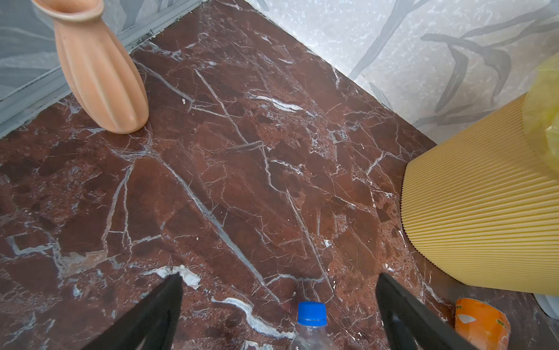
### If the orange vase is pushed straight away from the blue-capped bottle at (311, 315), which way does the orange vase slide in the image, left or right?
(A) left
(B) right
A

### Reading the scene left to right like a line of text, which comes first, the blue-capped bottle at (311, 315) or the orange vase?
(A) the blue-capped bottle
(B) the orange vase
B

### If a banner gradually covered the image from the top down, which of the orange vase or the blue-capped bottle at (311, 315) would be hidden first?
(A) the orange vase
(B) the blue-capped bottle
A

